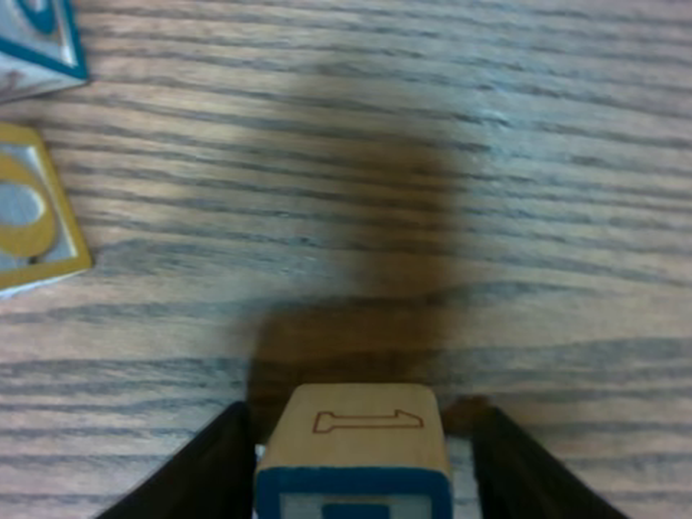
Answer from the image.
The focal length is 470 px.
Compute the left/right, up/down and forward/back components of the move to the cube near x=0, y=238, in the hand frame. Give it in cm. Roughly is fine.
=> 6 cm to the left / 4 cm up / 0 cm back
